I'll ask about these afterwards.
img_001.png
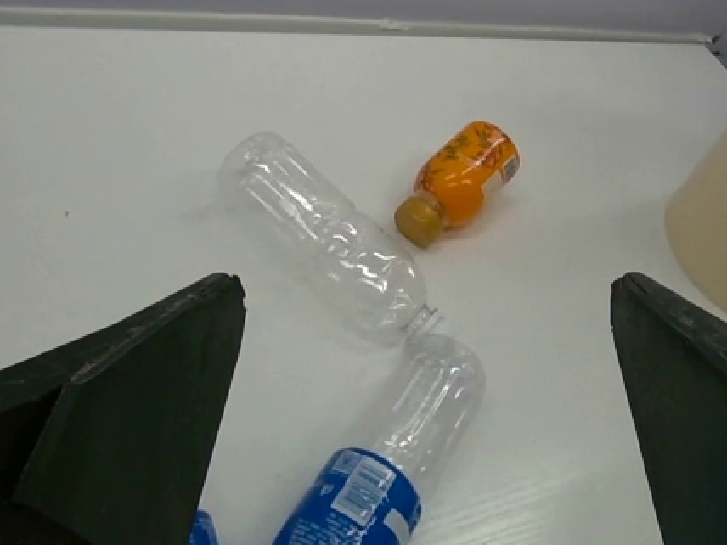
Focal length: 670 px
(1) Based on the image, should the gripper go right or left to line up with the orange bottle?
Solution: right
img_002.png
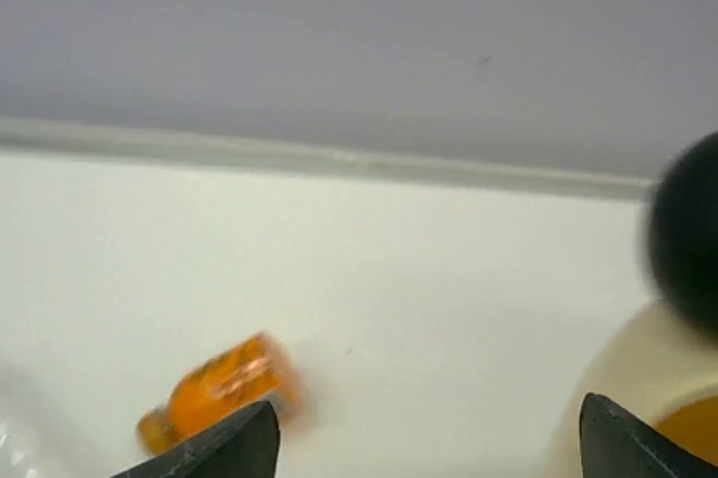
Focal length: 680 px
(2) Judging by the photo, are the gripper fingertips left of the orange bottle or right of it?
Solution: right
